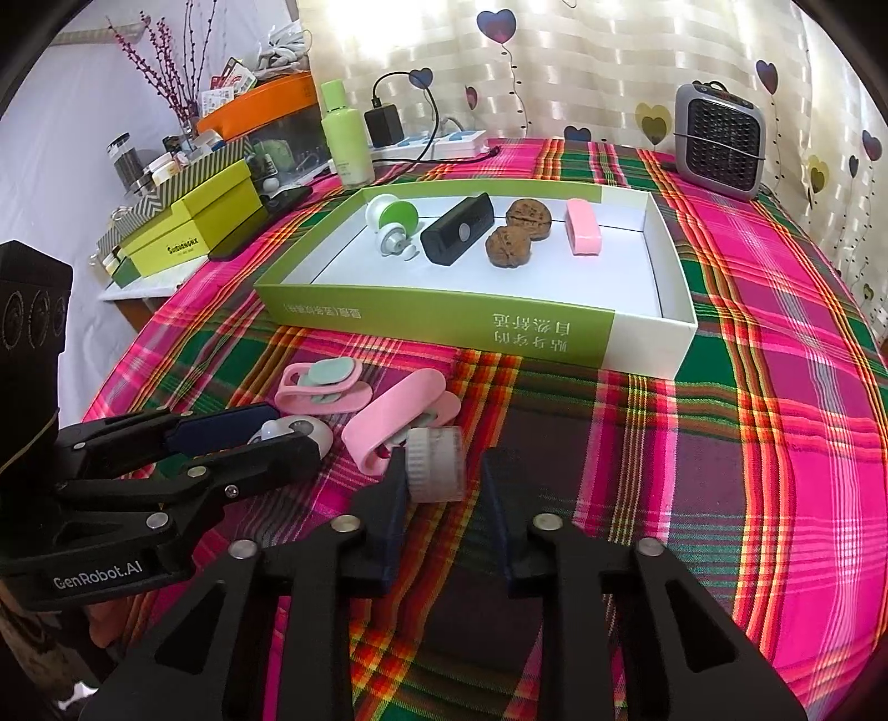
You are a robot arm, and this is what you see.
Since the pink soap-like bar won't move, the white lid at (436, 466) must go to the right in the image to meet it.
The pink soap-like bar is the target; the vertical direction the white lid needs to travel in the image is up.
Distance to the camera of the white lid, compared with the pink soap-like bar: closer.
